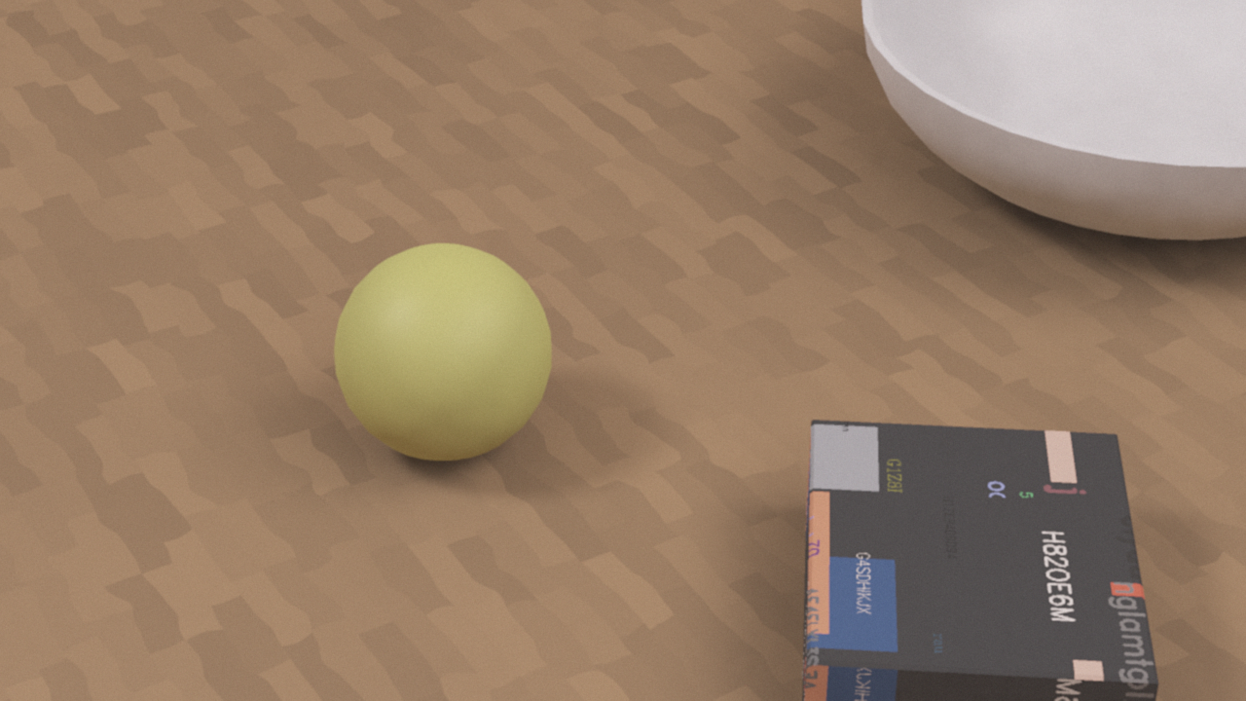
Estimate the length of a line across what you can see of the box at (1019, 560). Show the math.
Real span ≈ 7.7 cm
Opposite edges: (805, 560), (1137, 560)
Span in pixels = 1137 - 805 = 332 px
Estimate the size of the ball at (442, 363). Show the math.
Real span ≈ 5.5 cm
Opposite edges: (442, 243), (442, 460)
Span in pixels = 460 - 243 = 217 px
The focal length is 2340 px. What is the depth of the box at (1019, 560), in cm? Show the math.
Distance from the camera = focal length × real span / span in pixels = 2340 × 7.7 / 332 = 54.3 cm
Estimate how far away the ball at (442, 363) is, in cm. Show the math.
Distance from the camera = focal length × real span / span in pixels = 2340 × 5.5 / 217 = 59.3 cm
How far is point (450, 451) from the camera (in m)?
0.60
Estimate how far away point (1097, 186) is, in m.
0.66
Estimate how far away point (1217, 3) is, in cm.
79.7
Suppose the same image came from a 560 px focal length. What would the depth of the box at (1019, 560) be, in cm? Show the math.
Distance from the camera = focal length × real span / span in pixels = 560 × 7.7 / 332 = 13.0 cm
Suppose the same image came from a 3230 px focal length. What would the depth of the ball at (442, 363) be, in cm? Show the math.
Distance from the camera = focal length × real span / span in pixels = 3230 × 5.5 / 217 = 81.9 cm
